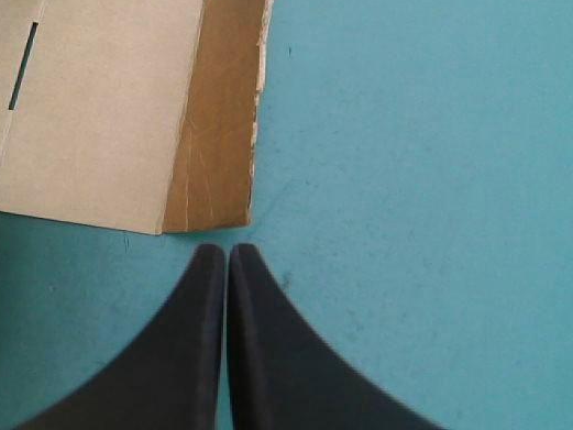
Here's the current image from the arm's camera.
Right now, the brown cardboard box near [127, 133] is 226 mm from the gripper tips.
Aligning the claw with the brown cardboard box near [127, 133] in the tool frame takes 60 mm to the left and 42 mm down.
